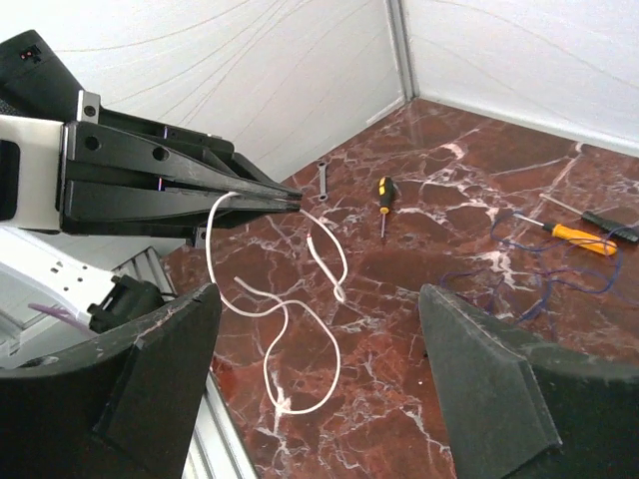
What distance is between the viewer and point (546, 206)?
0.580 meters

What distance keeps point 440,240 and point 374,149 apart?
318 mm

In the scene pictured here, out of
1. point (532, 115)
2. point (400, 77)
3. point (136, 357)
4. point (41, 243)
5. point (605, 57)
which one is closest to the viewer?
point (136, 357)

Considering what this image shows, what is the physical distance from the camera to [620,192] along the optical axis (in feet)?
1.830

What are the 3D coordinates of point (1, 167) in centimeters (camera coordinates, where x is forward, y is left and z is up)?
(19.4, 16.1, 3.8)

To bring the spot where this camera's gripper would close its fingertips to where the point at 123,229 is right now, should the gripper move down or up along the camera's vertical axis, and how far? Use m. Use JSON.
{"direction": "up", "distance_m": 0.026}

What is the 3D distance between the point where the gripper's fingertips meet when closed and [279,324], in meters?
0.445

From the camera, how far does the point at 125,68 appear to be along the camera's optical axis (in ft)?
2.178

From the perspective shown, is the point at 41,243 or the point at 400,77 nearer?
the point at 41,243

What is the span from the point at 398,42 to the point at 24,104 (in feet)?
2.749

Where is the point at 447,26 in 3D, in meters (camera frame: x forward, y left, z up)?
(0.781, -0.253, 0.435)

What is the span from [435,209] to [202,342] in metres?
0.579

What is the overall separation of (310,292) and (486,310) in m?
0.252

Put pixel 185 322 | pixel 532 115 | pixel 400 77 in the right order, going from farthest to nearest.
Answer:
1. pixel 400 77
2. pixel 532 115
3. pixel 185 322

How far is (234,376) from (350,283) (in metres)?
0.212

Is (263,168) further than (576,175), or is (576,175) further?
(263,168)

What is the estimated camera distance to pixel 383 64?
923 mm

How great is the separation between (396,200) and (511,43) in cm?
34.5

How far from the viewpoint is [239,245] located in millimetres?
744

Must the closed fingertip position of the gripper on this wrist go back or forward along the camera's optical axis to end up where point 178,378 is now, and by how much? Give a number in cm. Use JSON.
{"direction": "back", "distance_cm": 4.6}

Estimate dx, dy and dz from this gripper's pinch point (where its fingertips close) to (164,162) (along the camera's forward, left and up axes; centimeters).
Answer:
(6.6, 8.1, 6.2)

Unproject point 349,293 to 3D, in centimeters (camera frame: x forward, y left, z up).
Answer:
(57.7, -4.1, -7.5)

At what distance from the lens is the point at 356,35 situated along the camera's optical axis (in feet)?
2.799

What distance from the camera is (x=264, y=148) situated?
862 millimetres

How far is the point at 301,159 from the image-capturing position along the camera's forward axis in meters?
0.924

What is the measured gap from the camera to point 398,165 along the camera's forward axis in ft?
2.521

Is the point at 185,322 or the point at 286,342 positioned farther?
the point at 286,342
